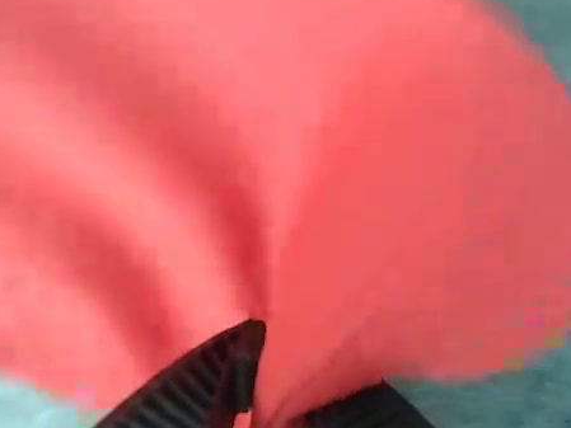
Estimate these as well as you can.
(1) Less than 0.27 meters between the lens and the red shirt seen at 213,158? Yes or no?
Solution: yes
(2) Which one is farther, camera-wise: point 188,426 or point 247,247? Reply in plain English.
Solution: I'd go with point 247,247.
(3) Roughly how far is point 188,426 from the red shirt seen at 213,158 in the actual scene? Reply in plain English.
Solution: The distance is about 0.057 meters.
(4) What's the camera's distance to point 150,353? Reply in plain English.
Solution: Somewhere near 0.154 meters.
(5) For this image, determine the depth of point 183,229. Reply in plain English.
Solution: I'd say 0.134 meters.
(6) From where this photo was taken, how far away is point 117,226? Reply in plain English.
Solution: 0.139 meters, roughly.
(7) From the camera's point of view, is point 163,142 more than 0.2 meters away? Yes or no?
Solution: no
